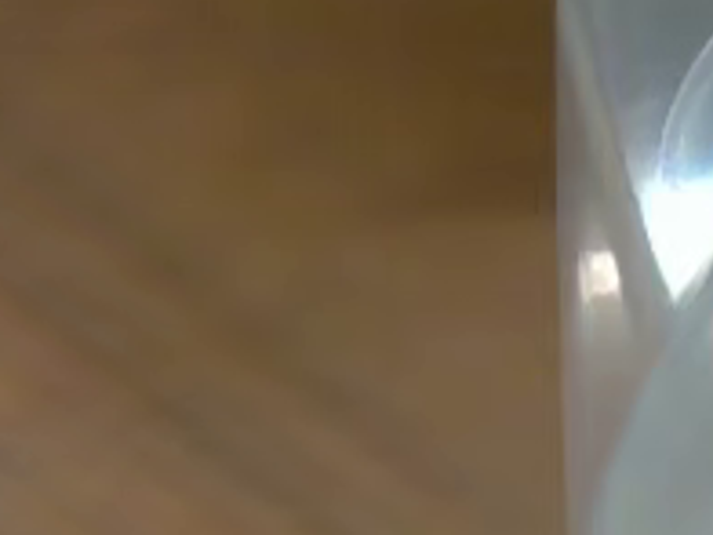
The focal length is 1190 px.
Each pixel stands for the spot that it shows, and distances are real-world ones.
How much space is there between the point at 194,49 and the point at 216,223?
0.04 meters

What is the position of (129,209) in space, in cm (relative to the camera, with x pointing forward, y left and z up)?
(28.9, 4.9, 1.3)

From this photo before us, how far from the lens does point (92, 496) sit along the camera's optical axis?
28.6 centimetres

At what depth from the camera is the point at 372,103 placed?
292 mm

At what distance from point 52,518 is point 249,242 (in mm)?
75

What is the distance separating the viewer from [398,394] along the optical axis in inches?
11.39

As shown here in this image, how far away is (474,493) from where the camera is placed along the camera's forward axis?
289mm

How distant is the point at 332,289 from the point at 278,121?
41mm

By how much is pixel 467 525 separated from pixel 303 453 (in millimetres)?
43

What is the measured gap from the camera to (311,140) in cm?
29.1

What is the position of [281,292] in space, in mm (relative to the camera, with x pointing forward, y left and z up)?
(289, 16, -6)

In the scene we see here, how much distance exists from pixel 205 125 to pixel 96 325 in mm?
52

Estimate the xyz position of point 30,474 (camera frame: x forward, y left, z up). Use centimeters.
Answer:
(28.6, 7.0, -4.7)

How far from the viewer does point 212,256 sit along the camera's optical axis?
0.949ft

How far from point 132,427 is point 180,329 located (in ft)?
0.08

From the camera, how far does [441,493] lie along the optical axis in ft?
0.95

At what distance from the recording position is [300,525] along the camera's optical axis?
0.29 metres

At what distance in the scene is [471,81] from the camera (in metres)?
0.29
